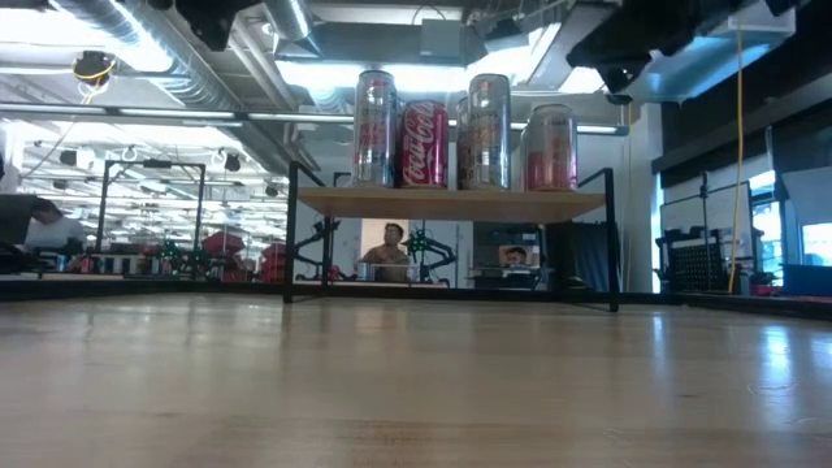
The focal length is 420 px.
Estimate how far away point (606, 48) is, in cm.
33.7
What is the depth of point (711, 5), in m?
0.338
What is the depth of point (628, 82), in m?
0.412
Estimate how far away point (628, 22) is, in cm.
33.7
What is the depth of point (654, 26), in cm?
33.0
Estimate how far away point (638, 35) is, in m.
0.332
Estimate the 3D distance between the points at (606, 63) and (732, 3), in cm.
10.8
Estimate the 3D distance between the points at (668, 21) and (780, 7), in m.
0.145
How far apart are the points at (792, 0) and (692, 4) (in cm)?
13.1
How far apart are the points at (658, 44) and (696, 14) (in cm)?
3.0
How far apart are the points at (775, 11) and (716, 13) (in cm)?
8.9
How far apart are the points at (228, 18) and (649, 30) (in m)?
0.398
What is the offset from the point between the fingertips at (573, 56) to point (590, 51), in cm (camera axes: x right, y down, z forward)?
1.0, -0.1, -0.8
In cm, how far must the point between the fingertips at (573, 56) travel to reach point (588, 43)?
1.4
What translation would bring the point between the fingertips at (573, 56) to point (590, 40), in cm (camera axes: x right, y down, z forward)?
1.0, -0.9, -0.8
